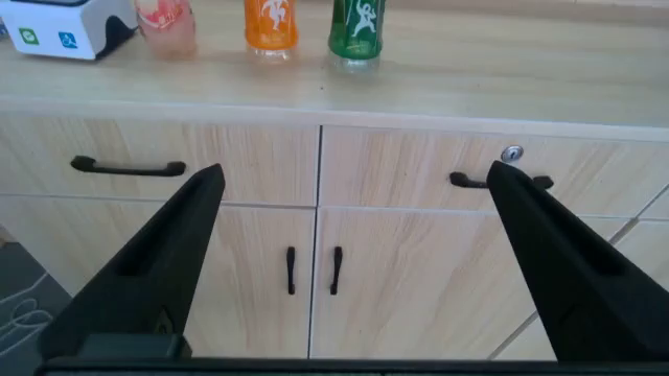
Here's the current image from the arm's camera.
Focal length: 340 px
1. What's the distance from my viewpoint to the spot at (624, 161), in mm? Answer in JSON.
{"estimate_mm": 424}
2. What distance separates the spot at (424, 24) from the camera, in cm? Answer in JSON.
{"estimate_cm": 55.1}
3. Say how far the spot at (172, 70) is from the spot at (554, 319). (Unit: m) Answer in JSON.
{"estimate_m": 0.435}
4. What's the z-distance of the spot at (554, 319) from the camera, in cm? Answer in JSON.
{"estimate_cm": 8.7}
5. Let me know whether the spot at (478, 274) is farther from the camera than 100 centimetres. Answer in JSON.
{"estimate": false}
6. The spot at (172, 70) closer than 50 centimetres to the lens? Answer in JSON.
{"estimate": true}
